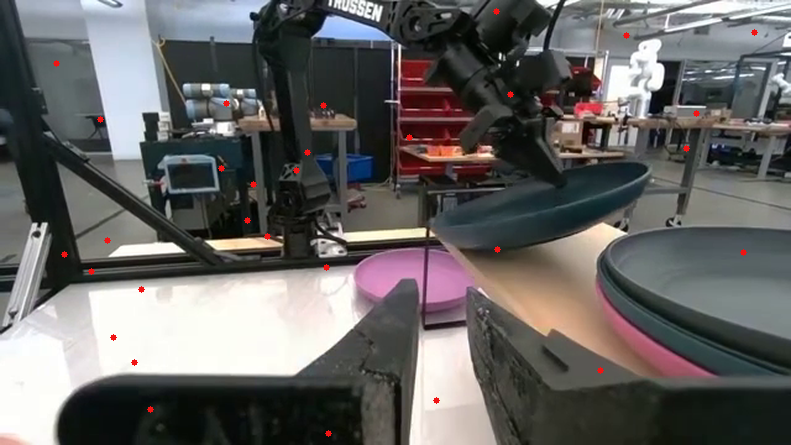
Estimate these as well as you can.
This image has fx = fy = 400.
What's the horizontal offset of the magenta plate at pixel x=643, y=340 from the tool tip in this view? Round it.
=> 4 in to the right.
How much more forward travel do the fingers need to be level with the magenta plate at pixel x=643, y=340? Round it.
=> 2 in.
